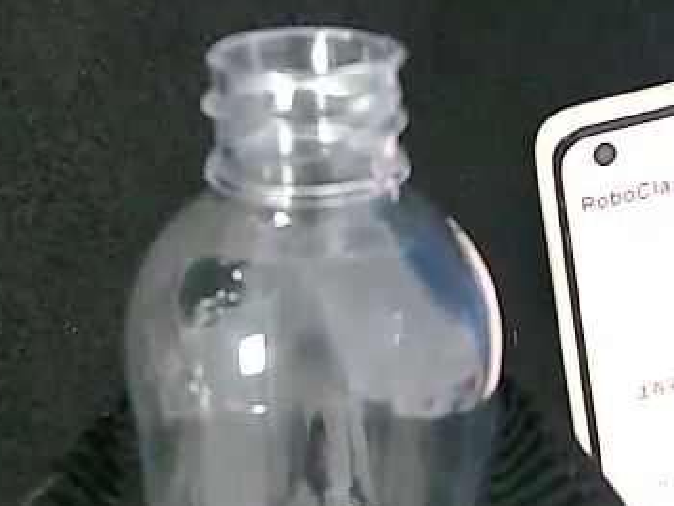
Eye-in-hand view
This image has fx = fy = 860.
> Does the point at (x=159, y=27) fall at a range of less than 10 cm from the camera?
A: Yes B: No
B: No
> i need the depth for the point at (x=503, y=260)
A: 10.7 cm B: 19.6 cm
B: 19.6 cm
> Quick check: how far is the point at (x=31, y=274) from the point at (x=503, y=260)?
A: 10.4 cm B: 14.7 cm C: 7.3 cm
A: 10.4 cm
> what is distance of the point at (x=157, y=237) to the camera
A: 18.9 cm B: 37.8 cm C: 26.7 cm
A: 18.9 cm
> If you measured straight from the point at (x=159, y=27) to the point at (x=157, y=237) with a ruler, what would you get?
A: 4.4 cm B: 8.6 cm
A: 4.4 cm
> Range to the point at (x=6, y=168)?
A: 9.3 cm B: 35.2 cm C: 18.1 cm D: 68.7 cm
C: 18.1 cm
